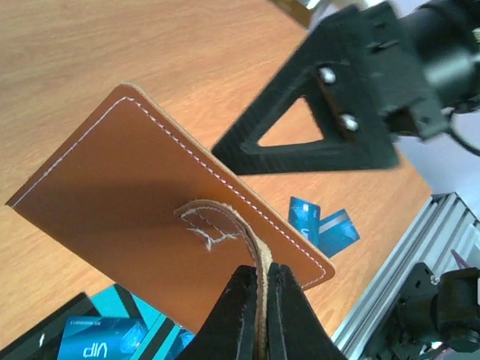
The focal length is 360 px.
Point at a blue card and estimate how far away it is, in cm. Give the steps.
Location: (97, 346)
Edges: (60, 347), (137, 347)
Apparent size = 137 - 60 = 77 px
Actual size ≈ 7.1 cm
Distance = focal length * actual size / apparent size = 360 * 7.1 / 77 = 33.2 cm
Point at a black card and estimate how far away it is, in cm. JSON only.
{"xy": [29, 357], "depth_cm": 31.8}
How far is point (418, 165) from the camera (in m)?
0.75
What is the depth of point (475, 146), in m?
0.65
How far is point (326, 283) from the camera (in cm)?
49.7
